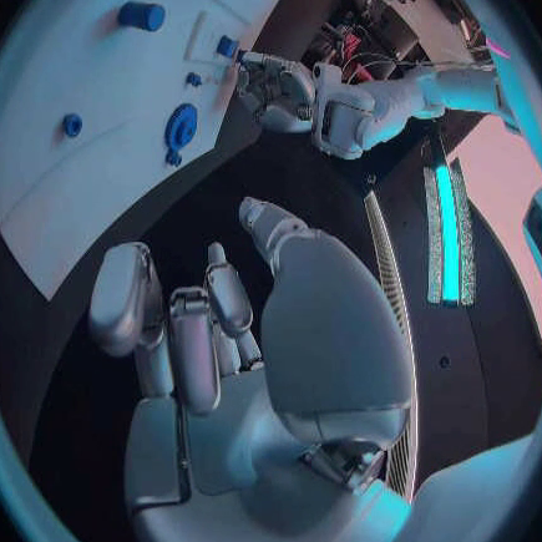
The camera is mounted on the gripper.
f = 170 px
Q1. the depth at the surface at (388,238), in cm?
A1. Somewhere near 178.0 centimetres.

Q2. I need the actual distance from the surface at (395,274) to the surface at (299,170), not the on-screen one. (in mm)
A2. Close to 1341 millimetres.

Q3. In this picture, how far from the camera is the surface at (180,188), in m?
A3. Roughly 0.334 metres.

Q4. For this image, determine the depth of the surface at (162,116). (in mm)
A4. It's about 152 millimetres away.

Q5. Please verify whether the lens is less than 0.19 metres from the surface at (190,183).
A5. Nope

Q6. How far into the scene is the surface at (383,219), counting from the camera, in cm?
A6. 197.6 centimetres from the camera.

